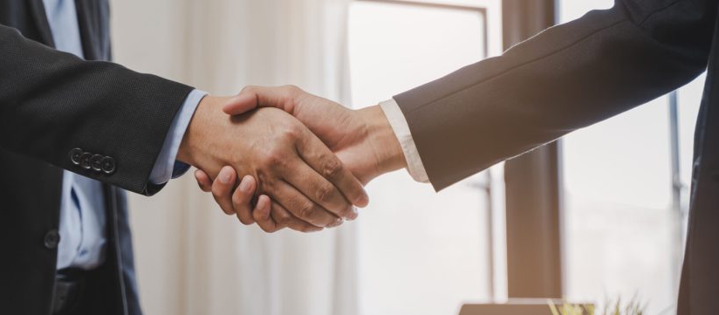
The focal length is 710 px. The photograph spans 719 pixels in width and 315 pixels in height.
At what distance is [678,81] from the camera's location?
1.16 m

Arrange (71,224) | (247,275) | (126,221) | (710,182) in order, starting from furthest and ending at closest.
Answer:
(247,275) > (126,221) > (71,224) > (710,182)

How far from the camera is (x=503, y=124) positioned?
1229 mm

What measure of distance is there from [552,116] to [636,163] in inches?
72.2

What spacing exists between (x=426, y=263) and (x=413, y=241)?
0.44ft

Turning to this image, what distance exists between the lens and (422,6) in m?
3.15

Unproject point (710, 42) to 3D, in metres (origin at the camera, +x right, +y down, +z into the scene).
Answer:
(0.54, -0.18, 1.13)

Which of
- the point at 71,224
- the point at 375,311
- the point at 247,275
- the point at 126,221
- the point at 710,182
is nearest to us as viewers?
the point at 710,182

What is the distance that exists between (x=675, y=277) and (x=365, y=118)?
2.10 meters

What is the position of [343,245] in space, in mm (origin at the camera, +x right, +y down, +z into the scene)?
(-64, 342, 2764)

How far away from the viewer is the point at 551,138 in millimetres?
1249

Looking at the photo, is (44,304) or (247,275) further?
(247,275)

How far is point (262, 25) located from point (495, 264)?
55.2 inches

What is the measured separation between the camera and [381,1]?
10.4ft

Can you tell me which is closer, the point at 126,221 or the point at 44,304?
the point at 44,304

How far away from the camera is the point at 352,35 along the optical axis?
10.5ft

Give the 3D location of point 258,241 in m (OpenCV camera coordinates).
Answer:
(-0.40, 0.34, 2.83)

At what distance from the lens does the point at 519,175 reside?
2936 mm

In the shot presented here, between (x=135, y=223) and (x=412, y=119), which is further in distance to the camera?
(x=135, y=223)

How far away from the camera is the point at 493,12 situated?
323cm

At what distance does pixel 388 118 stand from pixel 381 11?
2002 millimetres

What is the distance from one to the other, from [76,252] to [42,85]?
338 mm

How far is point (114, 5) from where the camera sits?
2.90 meters
